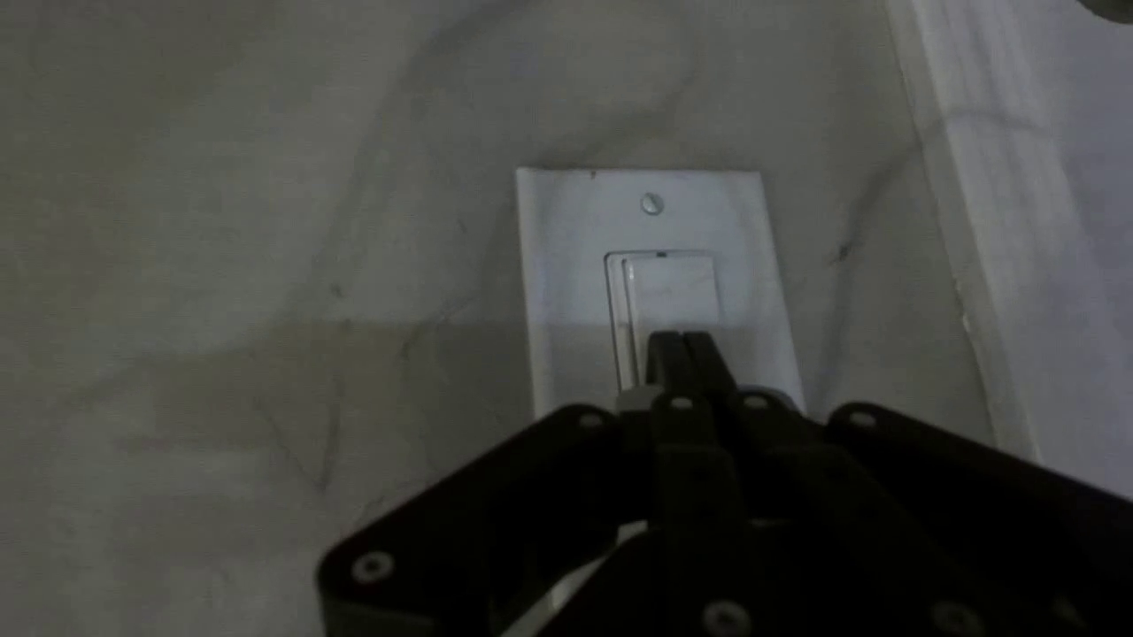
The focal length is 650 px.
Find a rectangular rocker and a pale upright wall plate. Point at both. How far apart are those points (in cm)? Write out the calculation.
Rectangular rocker: pixel (676, 288), depth ~ 19.0 cm
Pale upright wall plate: pixel (567, 266), depth ~ 18.6 cm
Offset in the image plane ~ 3.2 cm
Depth offset = 19.0 - 18.6 = 0.4 cm
Distance = sqrt(offset in the image plane**2 + depth offset**2) = sqrt(3.2**2 + 0.4**2) = 3.2 cm
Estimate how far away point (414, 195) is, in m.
0.184
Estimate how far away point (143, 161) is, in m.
0.172
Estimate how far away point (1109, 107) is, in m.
0.256
